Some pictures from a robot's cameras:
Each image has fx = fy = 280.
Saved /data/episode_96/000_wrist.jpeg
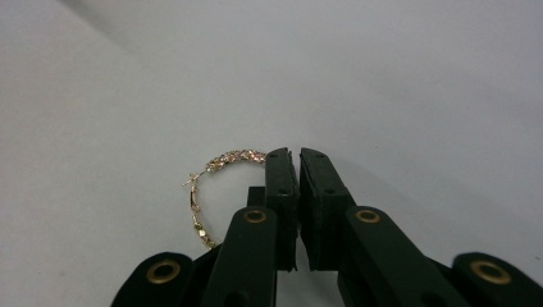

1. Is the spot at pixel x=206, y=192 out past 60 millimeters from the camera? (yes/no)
yes
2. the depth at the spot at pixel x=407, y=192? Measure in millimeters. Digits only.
110
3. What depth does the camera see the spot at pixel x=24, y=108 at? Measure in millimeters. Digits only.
141
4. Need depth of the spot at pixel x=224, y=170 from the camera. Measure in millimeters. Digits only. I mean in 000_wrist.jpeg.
119
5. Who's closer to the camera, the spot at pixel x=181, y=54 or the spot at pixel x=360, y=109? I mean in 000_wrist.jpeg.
spot at pixel x=360, y=109
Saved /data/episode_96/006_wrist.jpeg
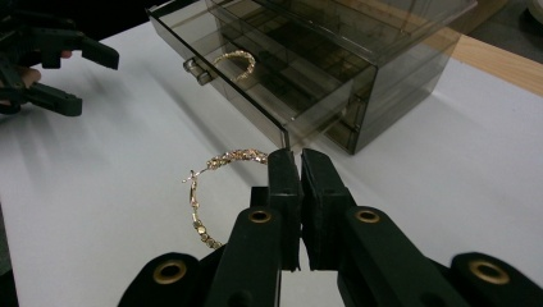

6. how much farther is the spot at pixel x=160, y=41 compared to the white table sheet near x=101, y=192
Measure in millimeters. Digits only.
165
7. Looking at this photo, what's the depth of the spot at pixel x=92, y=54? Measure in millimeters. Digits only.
323
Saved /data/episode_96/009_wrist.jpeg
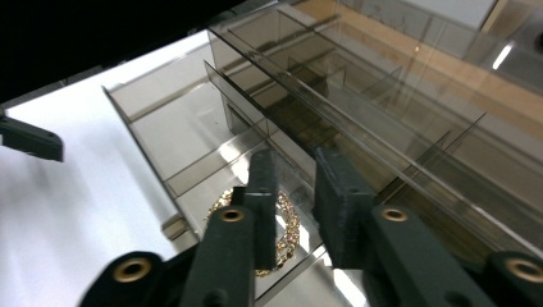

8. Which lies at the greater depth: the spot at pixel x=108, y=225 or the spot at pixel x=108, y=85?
spot at pixel x=108, y=85
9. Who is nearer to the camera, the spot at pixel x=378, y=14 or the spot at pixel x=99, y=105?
spot at pixel x=378, y=14
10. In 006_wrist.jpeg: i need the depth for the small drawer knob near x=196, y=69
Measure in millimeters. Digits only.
236
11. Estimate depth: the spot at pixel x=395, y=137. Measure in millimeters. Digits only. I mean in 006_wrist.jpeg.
285
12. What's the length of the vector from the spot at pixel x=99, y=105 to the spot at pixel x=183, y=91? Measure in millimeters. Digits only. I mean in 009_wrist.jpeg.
163
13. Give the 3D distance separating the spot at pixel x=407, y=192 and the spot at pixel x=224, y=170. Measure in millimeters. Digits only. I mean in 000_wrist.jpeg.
75
